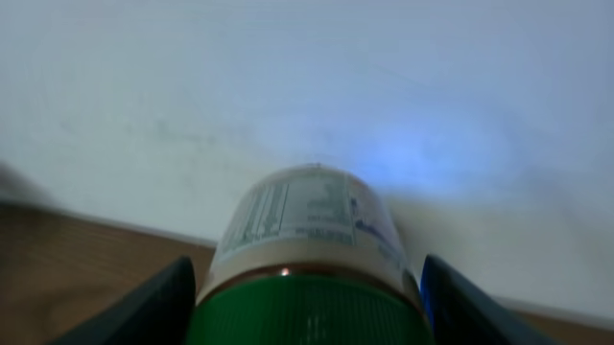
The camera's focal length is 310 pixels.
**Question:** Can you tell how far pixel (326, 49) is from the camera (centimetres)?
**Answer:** 18.2 centimetres or so.

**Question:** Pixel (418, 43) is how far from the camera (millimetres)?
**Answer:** The camera is 168 millimetres from pixel (418, 43).

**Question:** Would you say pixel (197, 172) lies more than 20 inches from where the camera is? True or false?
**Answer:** false

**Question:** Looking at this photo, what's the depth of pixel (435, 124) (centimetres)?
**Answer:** The depth is 19.5 centimetres.

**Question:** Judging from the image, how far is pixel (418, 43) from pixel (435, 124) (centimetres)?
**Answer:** About 5.2 centimetres.

